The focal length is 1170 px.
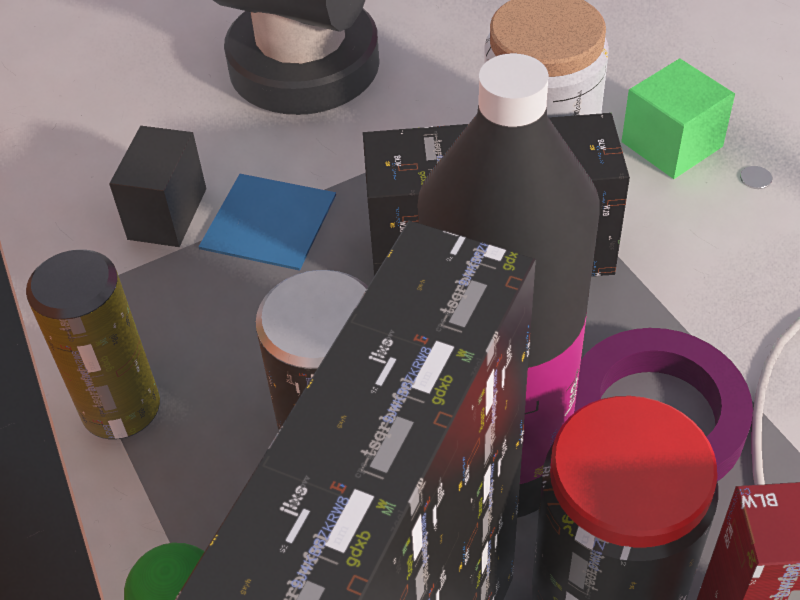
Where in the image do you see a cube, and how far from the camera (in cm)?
[677, 117], 86.4 cm

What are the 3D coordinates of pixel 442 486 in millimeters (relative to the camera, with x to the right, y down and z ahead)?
(16, 71, 444)

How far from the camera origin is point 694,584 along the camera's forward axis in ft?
2.256

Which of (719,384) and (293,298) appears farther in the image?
(719,384)

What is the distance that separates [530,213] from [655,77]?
40.8cm

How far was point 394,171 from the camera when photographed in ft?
2.552

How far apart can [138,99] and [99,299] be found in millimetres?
361

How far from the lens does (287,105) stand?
3.135ft

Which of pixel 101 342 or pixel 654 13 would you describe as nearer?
pixel 101 342

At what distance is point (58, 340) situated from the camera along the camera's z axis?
68.6cm

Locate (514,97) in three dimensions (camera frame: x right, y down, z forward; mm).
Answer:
(49, -86, 500)

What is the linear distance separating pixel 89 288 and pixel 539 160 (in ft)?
0.953

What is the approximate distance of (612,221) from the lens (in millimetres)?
797

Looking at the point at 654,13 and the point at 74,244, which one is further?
the point at 654,13

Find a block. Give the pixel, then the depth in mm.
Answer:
(158, 186), 834 mm

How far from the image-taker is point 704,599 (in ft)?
1.945

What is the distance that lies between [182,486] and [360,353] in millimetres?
336

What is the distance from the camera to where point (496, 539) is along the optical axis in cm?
59.7

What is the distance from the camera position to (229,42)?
38.43 inches
